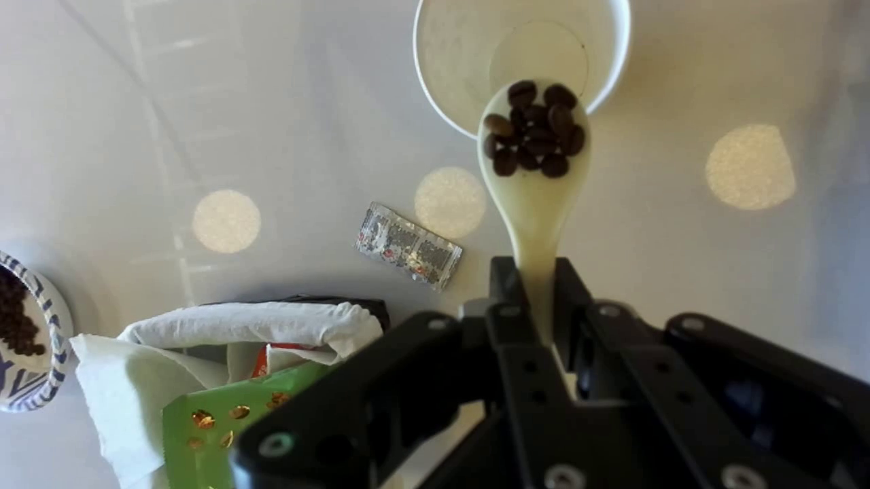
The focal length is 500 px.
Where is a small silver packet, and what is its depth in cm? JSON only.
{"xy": [408, 244], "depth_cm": 35.2}
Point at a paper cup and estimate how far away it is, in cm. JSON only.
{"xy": [449, 74], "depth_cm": 23.7}
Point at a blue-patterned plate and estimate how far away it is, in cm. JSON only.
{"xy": [58, 320], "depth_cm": 41.3}
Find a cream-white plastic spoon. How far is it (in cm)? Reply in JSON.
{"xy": [536, 216], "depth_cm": 15.6}
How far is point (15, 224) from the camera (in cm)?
45.1
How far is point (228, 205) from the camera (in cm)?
38.8
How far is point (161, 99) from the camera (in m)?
0.385
